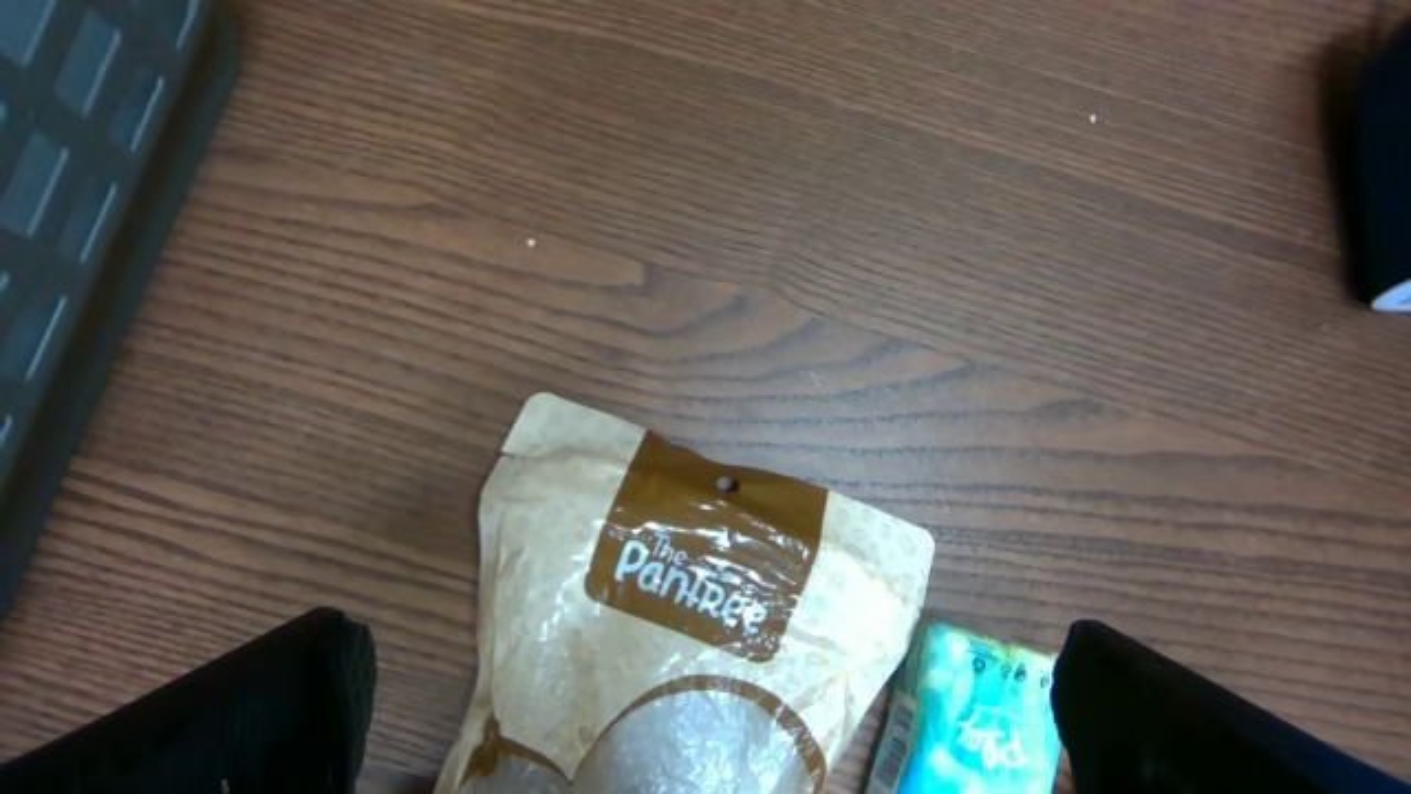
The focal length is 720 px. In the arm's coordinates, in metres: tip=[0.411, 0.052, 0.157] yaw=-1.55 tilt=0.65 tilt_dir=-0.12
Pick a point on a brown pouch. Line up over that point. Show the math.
Brown pouch: pixel (671, 629)
Going straight down, the gripper lands at: (660, 582)
Gap right in the image ≈ 0.005 m
Gap up in the image ≈ -0.015 m
Image right, in the arm's axes = (cos(yaw), sin(yaw)) = (cos(-1.55), sin(-1.55)) = (0.021, -1.000)
Image up, in the arm's axes = (-sin(yaw), cos(yaw)) = (1.000, 0.021)
Move = gap right × image right + gap up × image up = 0.005 × (0.021, -1.000) + (-0.015) × (1.000, 0.021) = (-0.015, -0.005) m
Target = tip + move = (0.411, 0.052) + (-0.015, -0.005) = (0.396, 0.047) m
Length of the move = √((-0.015)² + (-0.005)²) = 0.016 m
Lined up before the move (within 0.02 m)? 0.016 < 0.02, so yes
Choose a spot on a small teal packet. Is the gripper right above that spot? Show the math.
Small teal packet: pixel (968, 711)
Going straight down, the gripper lands at: (660, 582)
Gap right in the image ≈ 0.101 m
Gap up in the image ≈ -0.041 m
Image right, in the arm's axes = (cos(yaw), sin(yaw)) = (cos(-1.55), sin(-1.55)) = (0.021, -1.000)
Image up, in the arm's axes = (-sin(yaw), cos(yaw)) = (1.000, 0.021)
Move = gap right × image right + gap up × image up = 0.101 × (0.021, -1.000) + (-0.041) × (1.000, 0.021) = (-0.039, -0.102) m
Target = tip + move = (0.411, 0.052) + (-0.039, -0.102) = (0.372, -0.050) m
Length of the move = √((-0.039)² + (-0.102)²) = 0.109 m
Lined up (within 0.02 m)? 0.109 ≥ 0.02, so no
